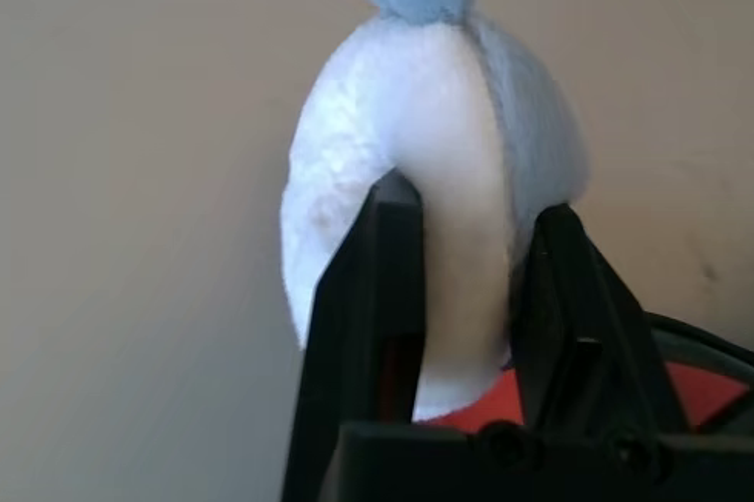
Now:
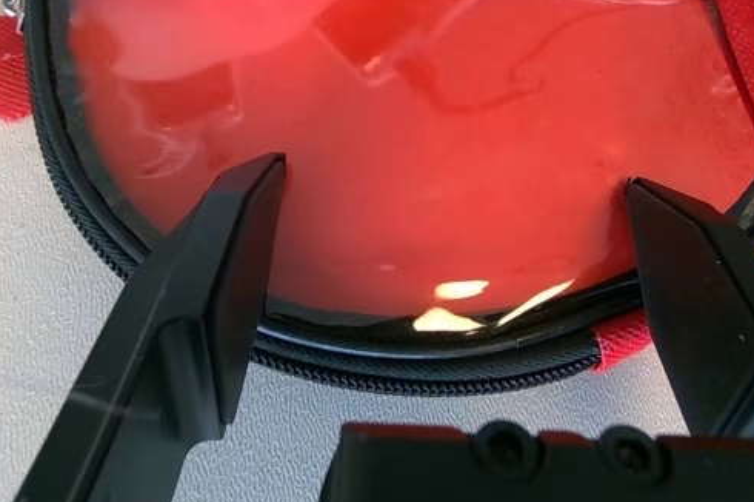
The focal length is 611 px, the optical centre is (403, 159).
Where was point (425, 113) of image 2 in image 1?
out of view
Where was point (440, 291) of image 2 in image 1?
out of view
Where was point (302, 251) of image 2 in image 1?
out of view
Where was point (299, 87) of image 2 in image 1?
out of view
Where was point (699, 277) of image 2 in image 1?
on the gripper
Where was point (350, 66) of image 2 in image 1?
out of view
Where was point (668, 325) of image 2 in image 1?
on the gripper
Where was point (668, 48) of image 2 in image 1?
out of view
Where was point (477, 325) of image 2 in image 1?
out of view
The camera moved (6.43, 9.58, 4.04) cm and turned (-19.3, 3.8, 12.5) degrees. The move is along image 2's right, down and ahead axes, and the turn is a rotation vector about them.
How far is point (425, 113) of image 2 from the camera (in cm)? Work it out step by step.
Match in image 1: out of view, so can't triangulate
Depth by eye ≈ 14.3 cm
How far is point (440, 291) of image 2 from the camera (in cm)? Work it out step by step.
Match in image 1: out of view, so can't triangulate
Depth by eye ≈ 13.2 cm
